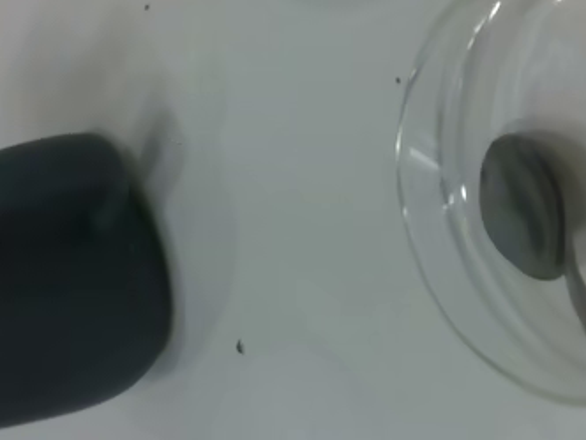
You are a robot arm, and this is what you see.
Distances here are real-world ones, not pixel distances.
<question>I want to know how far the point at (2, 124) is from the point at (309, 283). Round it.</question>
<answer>9in</answer>
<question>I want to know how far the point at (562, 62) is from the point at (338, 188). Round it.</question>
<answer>3in</answer>
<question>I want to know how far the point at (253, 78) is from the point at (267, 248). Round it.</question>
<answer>2in</answer>
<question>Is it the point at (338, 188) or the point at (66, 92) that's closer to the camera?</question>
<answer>the point at (338, 188)</answer>
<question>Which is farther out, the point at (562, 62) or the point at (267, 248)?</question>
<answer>the point at (267, 248)</answer>
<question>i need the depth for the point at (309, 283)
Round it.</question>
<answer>12in</answer>
